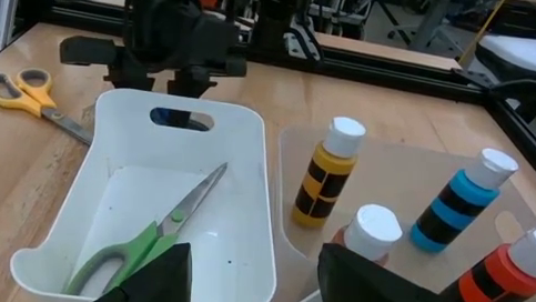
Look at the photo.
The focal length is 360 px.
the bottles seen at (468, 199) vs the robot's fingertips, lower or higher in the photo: higher
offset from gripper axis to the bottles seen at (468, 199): 7 in to the right and 2 in down
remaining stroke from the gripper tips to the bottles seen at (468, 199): 7 in
